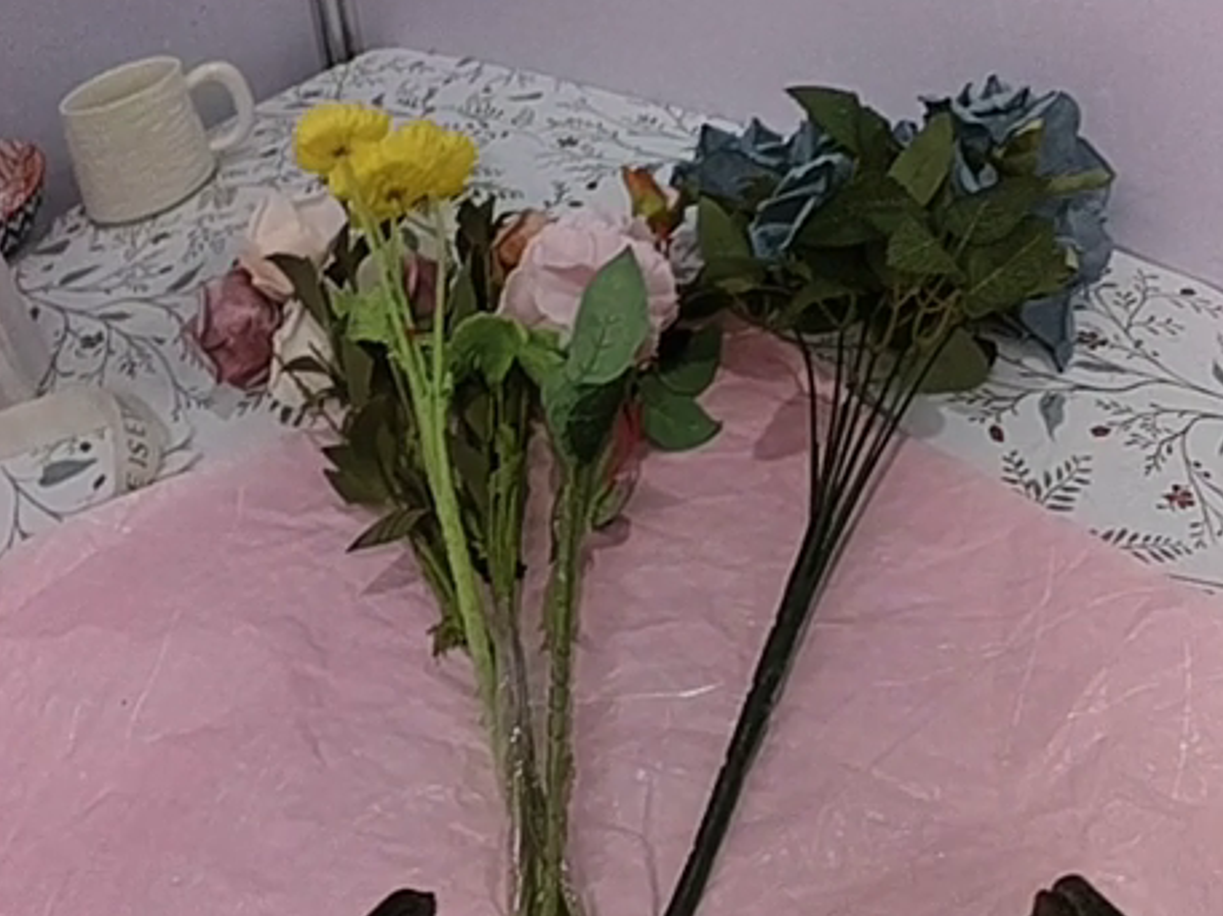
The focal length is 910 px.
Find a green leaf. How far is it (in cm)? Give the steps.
Location: (608, 328)
Edges: (596, 383), (633, 252)
Apparent span = √((633 − 596)² + (383 − 252)²) = 136 px
Physical span ≈ 5.0 cm
Distance from the camera = focal length × physical span / apparent span = 910 × 5.0 / 136 = 33.5 cm
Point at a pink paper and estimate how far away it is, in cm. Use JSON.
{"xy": [180, 740], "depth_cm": 25.6}
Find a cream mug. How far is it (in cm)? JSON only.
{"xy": [140, 145], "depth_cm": 47.5}
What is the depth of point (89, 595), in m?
0.291
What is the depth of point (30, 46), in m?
0.489
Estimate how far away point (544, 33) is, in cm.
61.9
